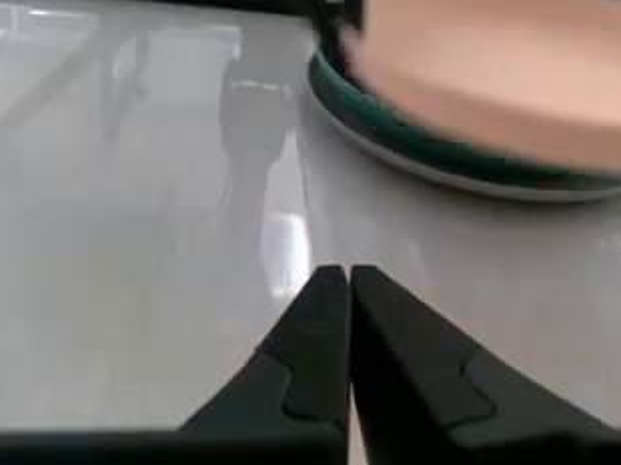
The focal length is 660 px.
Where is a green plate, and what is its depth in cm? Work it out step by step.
Position in the image: (447, 161)
Endpoints: (314, 93), (595, 199)
Apparent span = sqrt((595 - 314)^2 + (199 - 93)^2) = 300 px
Physical span: about 19.6 cm
Distance = focal length * physical span / apparent span = 660 * 19.6 / 300 = 43.1 cm
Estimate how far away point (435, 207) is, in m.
0.399
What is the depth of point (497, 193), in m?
0.398
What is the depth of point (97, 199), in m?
0.367
